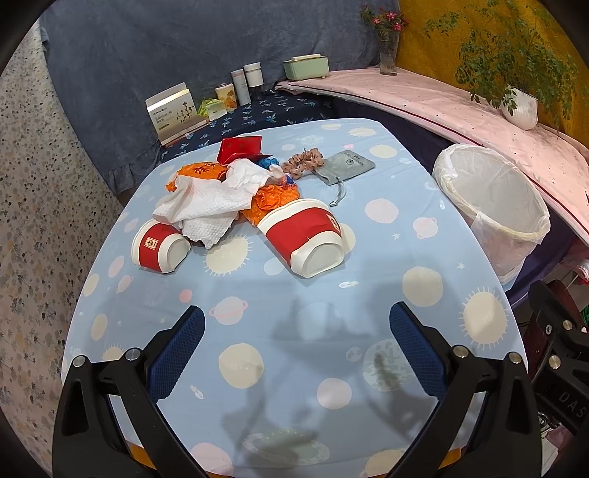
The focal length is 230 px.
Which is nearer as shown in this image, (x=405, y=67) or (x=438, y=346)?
(x=438, y=346)

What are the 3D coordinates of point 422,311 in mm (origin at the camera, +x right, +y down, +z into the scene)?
(127, 72, 192)

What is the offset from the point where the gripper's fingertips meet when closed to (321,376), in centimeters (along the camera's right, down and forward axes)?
(2.3, 8.6, 4.2)

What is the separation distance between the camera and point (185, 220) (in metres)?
0.281

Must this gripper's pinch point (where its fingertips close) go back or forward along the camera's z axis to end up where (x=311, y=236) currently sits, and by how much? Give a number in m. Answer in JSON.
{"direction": "forward", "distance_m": 0.094}

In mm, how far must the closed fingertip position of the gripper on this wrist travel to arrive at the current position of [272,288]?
115

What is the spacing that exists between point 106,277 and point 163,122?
2.617 ft

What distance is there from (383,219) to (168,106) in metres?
1.000

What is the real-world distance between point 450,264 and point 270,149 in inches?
16.03

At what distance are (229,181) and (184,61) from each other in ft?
2.883

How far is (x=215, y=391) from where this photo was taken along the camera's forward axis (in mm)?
171

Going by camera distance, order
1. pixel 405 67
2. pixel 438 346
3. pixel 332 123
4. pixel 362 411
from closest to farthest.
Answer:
pixel 438 346, pixel 362 411, pixel 332 123, pixel 405 67

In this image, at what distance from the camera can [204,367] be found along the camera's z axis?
18.9 centimetres

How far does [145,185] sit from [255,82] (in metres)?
0.759

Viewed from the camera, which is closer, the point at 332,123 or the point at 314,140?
the point at 314,140

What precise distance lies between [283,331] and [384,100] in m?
0.641

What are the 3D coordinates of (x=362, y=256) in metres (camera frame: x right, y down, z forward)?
(0.076, 0.020, 0.248)

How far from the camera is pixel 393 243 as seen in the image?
0.252 meters

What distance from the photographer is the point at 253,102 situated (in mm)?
950

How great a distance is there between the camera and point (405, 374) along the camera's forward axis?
0.157m

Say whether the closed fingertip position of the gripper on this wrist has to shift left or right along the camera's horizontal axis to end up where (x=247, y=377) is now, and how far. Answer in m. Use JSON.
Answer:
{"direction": "left", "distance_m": 0.044}

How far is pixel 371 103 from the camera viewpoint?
0.563 m

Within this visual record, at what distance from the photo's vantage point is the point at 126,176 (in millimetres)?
799

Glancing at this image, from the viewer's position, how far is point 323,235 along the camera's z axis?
0.220 metres

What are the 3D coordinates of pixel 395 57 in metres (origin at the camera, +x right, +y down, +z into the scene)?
(0.594, -1.068, 0.914)

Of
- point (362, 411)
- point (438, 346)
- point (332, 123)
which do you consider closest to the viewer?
point (438, 346)

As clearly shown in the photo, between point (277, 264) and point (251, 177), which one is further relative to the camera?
point (251, 177)
